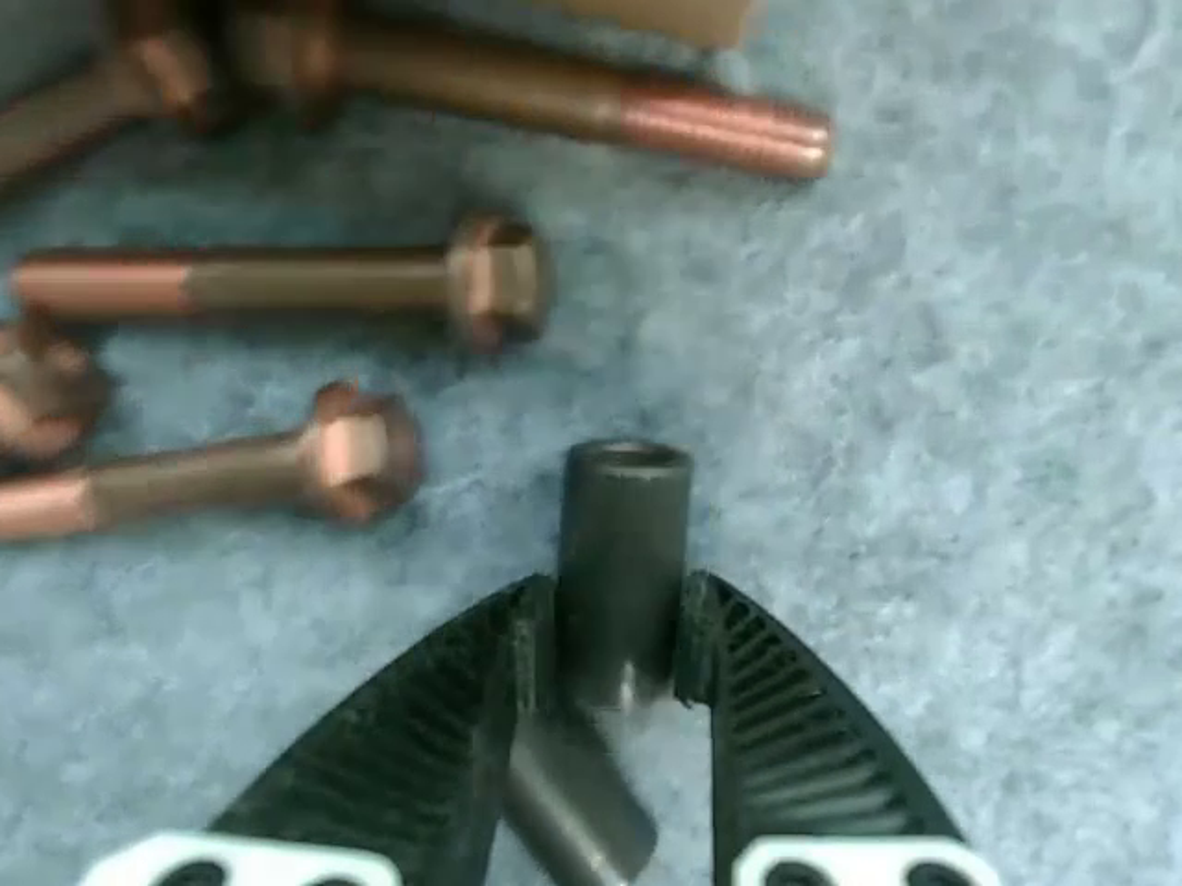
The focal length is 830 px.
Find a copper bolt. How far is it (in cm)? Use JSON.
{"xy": [305, 50], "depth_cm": 10.0}
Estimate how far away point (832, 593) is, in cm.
12.4
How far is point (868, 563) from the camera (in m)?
0.12
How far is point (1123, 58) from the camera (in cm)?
10.7
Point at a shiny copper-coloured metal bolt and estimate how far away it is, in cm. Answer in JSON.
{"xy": [351, 462], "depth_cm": 10.7}
